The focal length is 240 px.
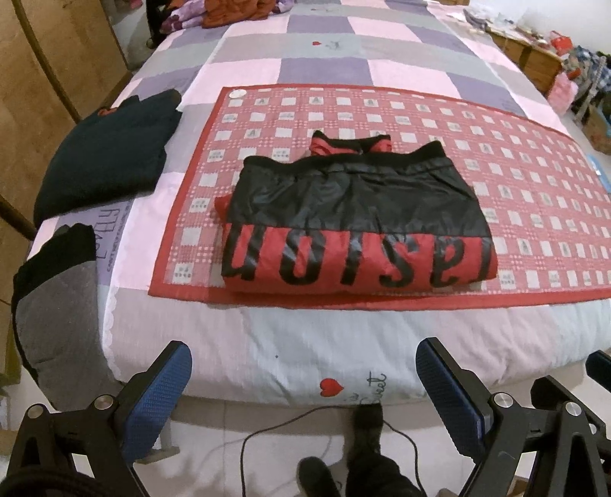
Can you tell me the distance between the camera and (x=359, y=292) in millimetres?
368

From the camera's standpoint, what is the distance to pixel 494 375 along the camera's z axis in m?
0.31

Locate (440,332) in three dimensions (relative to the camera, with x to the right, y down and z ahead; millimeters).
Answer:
(230, 132, 343)

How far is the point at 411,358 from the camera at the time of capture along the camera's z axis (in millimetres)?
331

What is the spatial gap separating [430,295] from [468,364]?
15.0cm

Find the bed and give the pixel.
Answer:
(290, 356)

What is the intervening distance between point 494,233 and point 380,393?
39.5cm

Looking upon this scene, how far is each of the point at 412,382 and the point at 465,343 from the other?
0.12m

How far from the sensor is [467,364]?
31.6 cm

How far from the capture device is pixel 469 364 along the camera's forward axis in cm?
31.6

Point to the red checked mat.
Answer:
(516,184)

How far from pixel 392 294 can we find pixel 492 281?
0.22 metres

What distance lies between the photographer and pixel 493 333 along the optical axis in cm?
32.7

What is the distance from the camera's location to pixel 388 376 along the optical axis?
0.32 metres

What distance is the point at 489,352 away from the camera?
0.32 metres

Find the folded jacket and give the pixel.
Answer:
(355, 222)

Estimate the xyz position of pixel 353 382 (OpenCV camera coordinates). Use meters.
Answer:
(0.076, 0.195, 0.325)

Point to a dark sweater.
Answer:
[111, 153]
